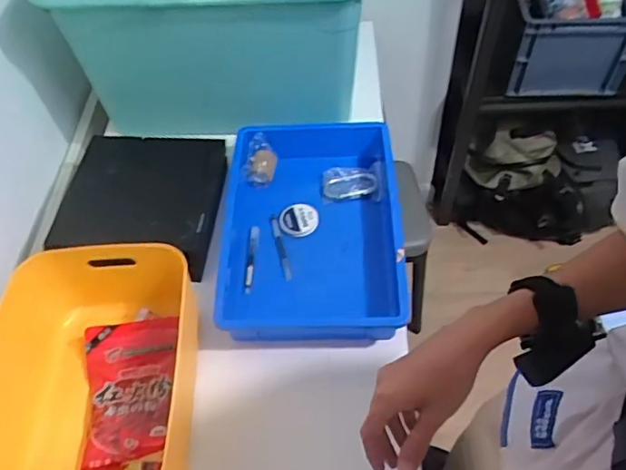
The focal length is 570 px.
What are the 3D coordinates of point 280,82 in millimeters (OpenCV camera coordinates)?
(-67, -318, 1177)

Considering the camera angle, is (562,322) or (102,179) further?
(102,179)

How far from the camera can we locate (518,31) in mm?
1415

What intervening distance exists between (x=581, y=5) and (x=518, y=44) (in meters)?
0.161

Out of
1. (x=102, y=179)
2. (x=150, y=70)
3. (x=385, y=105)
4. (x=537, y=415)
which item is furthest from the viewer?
(x=385, y=105)

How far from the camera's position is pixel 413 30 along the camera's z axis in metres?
1.436

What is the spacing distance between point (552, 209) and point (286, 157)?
3.324ft

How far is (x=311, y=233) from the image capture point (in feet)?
3.305

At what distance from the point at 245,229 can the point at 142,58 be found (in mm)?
389

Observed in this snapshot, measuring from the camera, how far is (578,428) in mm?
527

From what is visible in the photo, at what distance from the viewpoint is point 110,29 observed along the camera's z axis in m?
0.996

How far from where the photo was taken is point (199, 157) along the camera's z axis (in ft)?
3.576

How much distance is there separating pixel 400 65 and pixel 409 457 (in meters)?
1.218

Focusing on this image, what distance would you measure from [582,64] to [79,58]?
1.166 metres

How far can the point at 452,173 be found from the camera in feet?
5.615

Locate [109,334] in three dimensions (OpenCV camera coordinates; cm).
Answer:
(-31.5, 15.4, 87.5)

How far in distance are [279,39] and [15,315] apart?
628 millimetres

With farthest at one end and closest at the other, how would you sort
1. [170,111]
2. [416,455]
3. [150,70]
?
[170,111] → [150,70] → [416,455]

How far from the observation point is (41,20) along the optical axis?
0.978 meters

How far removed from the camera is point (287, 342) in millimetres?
888

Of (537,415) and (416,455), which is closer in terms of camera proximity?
(416,455)

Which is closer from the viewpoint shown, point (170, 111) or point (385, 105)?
point (170, 111)

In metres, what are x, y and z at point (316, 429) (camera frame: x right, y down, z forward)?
(0.004, 0.270, 0.784)
